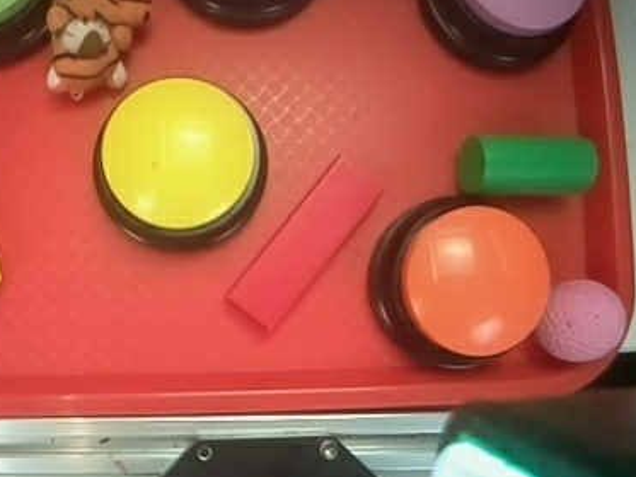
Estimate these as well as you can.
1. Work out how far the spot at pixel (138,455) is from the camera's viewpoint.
approx. 264 millimetres
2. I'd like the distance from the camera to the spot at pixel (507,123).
approx. 328 millimetres
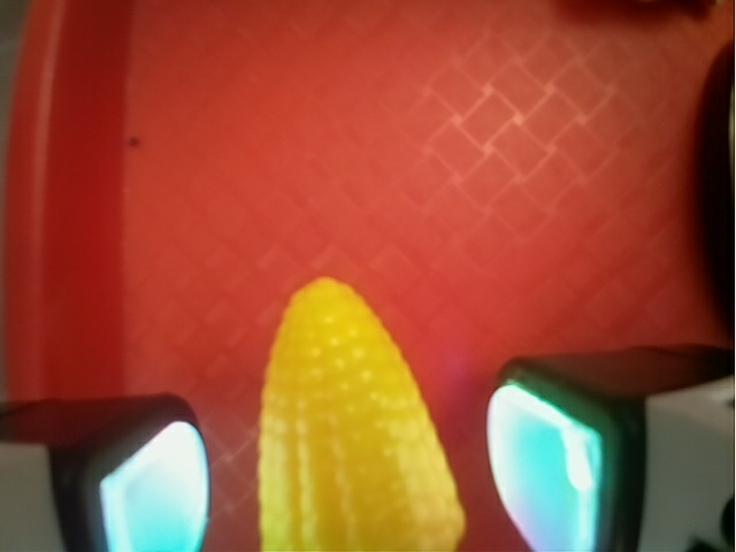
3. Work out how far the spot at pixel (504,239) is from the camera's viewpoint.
approx. 71 millimetres
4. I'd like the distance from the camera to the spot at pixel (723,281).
approx. 65 millimetres
